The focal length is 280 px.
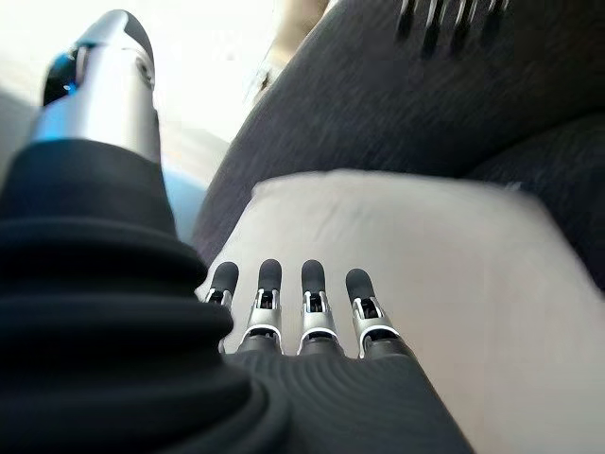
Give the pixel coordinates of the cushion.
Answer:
(406,256)

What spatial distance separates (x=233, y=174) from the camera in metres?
0.507

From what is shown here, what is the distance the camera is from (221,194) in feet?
1.649

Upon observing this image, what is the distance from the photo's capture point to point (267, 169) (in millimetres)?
495
